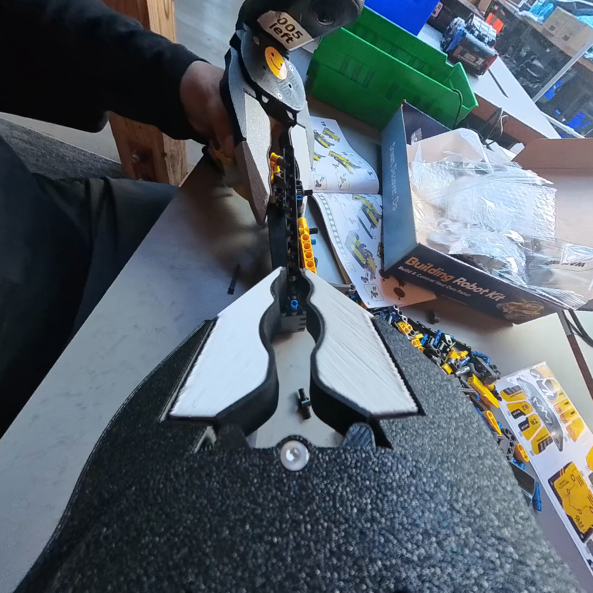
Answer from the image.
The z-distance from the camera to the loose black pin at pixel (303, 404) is 8.1 in.
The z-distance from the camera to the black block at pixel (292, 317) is 6.5 in.
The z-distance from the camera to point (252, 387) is 2.7 in.
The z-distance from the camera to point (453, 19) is 31.3 in.
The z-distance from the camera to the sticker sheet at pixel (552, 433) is 11.1 in.
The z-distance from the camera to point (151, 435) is 2.3 in.
